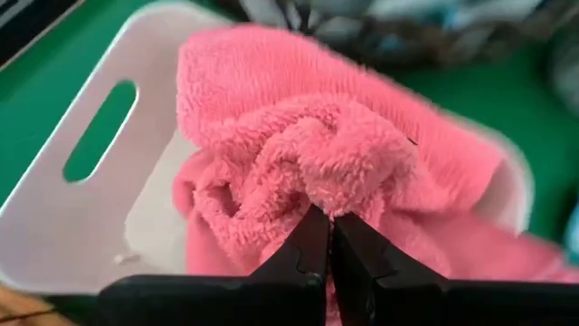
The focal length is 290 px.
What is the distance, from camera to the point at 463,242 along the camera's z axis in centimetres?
11.4

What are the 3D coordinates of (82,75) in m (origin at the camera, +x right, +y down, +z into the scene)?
(-0.157, -0.068, 0.217)

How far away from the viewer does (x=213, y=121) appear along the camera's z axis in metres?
0.115

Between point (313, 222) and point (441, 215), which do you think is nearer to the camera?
point (313, 222)

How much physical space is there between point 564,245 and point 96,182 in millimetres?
301

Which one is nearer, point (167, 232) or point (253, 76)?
point (253, 76)

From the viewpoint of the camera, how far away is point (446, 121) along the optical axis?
121 millimetres

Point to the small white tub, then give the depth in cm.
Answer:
[73,217], 14.1 cm

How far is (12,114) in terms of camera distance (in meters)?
0.209

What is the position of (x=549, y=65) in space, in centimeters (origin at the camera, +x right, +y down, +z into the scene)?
(19.7, -7.7, 22.2)

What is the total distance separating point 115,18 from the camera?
0.228 m

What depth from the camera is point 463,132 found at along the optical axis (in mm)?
122

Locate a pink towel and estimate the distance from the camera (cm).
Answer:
(318,196), 9.7 cm

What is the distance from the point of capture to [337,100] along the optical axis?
0.352ft

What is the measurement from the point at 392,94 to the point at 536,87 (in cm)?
19.5

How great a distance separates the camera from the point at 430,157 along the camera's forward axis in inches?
4.56

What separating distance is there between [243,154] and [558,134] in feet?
0.816

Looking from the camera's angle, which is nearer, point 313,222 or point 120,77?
point 313,222

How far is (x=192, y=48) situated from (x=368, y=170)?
0.286ft
